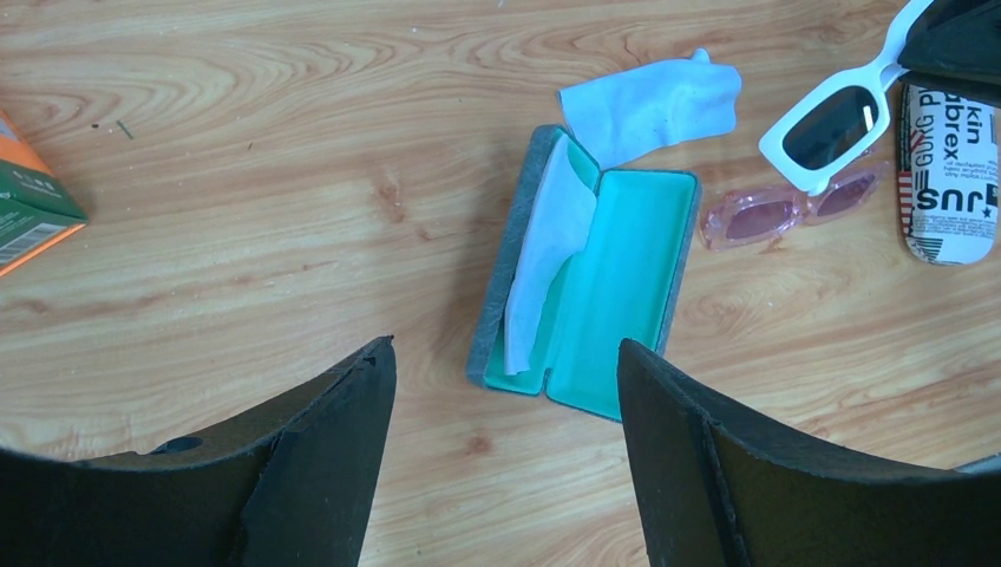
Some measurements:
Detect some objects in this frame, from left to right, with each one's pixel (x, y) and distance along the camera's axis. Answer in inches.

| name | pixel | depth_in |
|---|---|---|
| blue cleaning cloth | [563, 212] | 12.5 |
| blue cleaning cloth | [619, 118] | 14.2 |
| sunglasses pouch | [625, 282] | 12.8 |
| pink sunglasses | [741, 217] | 13.9 |
| sunglasses pouch | [948, 155] | 14.8 |

